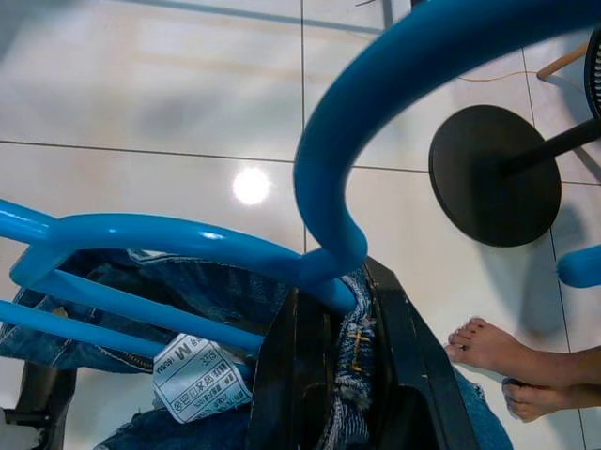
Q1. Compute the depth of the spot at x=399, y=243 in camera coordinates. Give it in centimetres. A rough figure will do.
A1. 72 cm

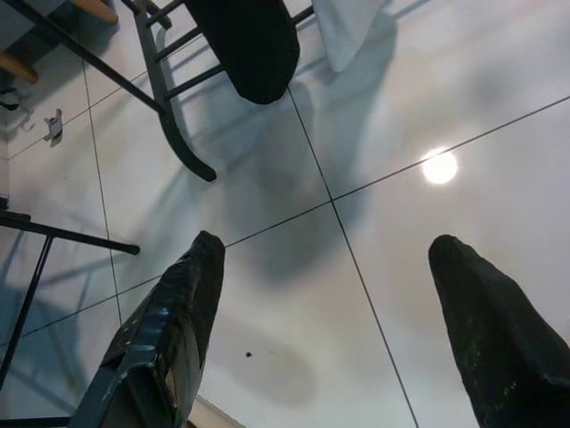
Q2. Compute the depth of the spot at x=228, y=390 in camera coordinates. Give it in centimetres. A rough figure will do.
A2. 68 cm

